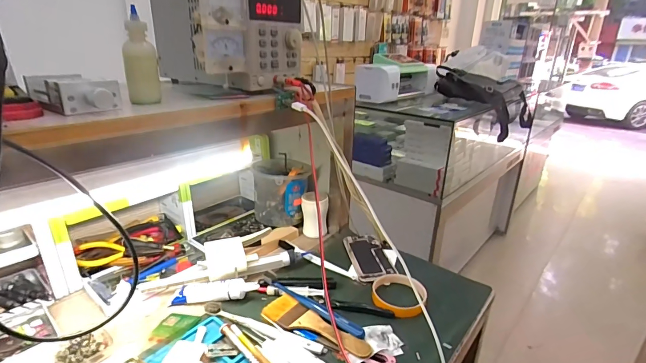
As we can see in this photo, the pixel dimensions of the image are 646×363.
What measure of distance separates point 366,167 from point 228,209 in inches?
27.70

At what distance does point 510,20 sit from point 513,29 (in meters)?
0.058

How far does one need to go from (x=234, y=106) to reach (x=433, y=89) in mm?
1337

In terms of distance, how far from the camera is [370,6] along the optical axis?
2.198m

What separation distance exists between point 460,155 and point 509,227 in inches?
51.58

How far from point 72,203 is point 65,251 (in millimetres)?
72

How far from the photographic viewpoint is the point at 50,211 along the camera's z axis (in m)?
0.508

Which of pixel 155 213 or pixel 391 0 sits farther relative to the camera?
pixel 391 0

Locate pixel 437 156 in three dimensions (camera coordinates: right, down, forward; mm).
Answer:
(387, -84, 1209)

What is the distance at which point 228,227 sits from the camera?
74.4 cm

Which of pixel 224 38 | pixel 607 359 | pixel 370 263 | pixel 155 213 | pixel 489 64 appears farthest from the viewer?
pixel 489 64

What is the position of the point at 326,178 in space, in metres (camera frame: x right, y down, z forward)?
(0.007, -0.006, 0.721)

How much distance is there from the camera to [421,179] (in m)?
1.269

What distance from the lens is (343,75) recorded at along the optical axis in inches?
85.09

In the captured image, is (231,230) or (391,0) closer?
(231,230)

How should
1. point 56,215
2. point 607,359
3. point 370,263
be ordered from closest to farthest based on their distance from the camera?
1. point 56,215
2. point 370,263
3. point 607,359

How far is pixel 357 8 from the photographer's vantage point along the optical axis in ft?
6.773

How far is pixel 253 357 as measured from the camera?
0.436 meters

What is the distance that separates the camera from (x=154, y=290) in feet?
1.796

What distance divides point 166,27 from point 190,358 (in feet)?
1.703

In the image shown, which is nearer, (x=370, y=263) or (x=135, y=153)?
(x=135, y=153)

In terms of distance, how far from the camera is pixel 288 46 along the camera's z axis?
53.8 centimetres

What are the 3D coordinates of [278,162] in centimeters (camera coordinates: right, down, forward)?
(-9.7, -4.2, 78.2)
